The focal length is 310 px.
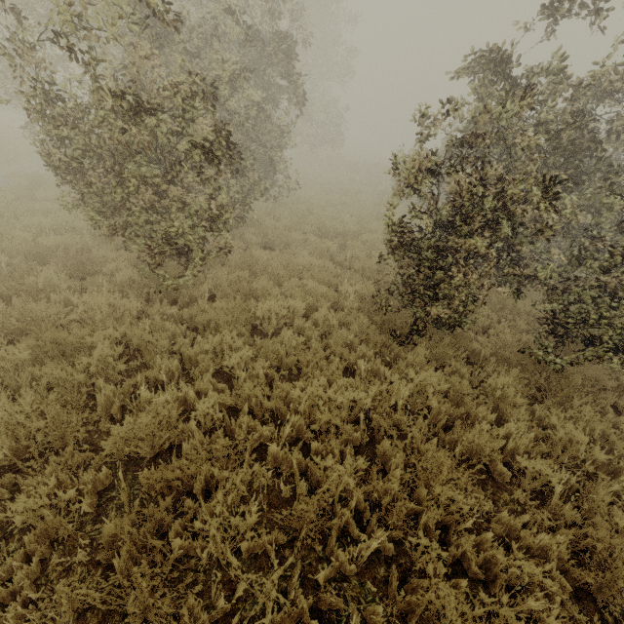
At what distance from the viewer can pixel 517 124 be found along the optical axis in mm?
6043

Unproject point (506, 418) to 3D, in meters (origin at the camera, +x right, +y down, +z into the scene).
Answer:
(2.80, 1.54, 4.49)

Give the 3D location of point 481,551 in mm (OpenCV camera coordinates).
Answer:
(1663, 2353, 3066)

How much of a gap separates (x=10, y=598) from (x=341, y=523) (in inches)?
106

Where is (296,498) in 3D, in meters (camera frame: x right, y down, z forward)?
(-0.16, 1.94, 3.23)

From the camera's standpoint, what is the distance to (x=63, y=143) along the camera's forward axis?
521 cm

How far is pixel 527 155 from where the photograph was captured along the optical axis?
17.3 feet

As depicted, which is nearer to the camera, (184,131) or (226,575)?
(226,575)

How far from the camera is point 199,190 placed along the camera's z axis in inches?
300

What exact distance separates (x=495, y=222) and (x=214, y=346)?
13.9 feet

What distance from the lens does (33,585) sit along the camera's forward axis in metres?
2.49

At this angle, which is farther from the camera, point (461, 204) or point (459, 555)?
point (461, 204)

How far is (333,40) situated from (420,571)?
30.0 metres

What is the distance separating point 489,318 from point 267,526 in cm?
637

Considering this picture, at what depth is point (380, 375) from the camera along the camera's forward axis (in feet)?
16.4

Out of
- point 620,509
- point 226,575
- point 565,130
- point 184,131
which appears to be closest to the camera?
point 226,575

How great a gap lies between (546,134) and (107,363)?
730 centimetres

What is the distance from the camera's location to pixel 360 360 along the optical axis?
5098 millimetres

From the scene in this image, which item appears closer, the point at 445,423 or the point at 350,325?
the point at 445,423

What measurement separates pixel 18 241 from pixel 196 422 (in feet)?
21.0

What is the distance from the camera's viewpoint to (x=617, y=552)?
121 inches

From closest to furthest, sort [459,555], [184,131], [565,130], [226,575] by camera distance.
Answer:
[226,575]
[459,555]
[184,131]
[565,130]
